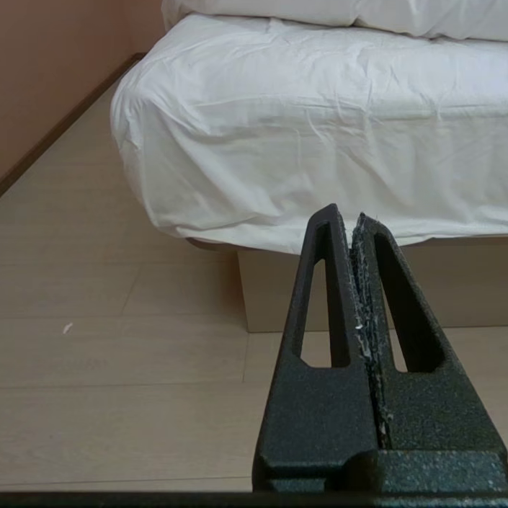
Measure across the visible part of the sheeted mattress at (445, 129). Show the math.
Actual size ≈ 34.4 cm
Edge pixels: (443, 38), (448, 237)
Size in the image = sqrt((448 - 443)^2 + (237 - 38)^2) = 199 px
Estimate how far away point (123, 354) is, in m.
0.98
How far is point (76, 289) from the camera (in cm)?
113.9
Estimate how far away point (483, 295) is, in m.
0.97
